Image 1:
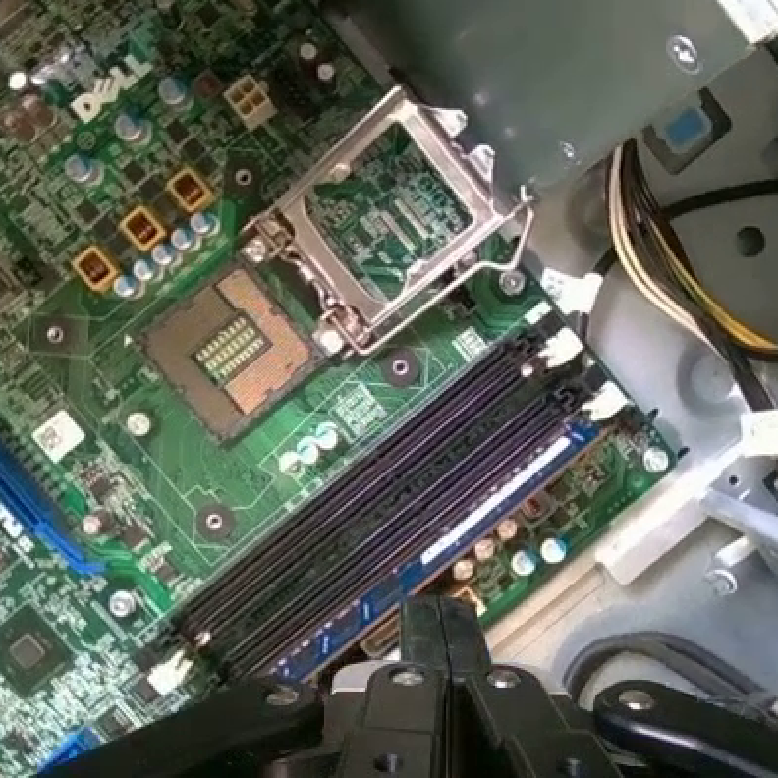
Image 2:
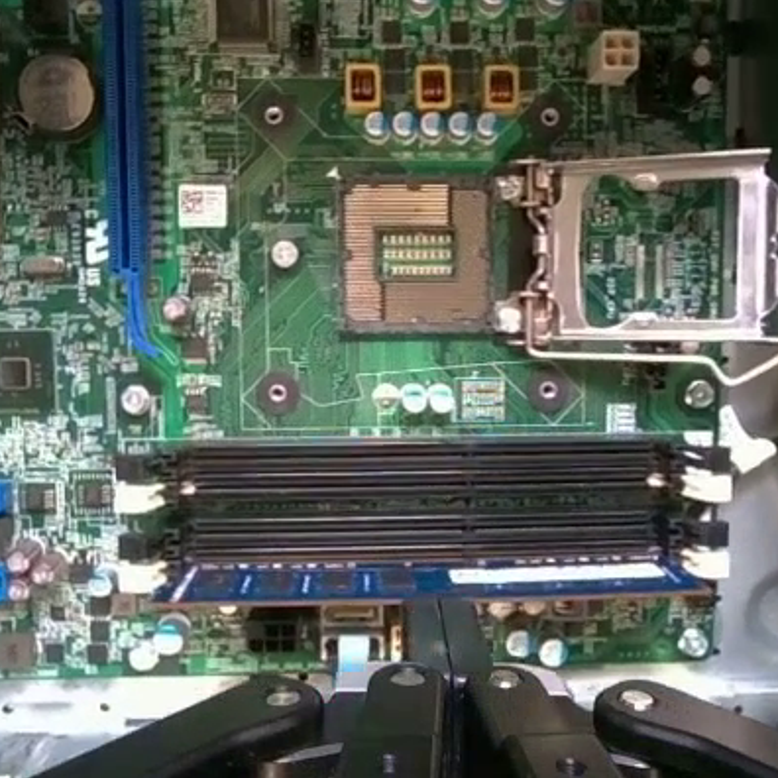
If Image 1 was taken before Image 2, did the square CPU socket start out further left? yes
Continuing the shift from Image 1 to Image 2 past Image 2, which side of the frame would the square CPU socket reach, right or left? right
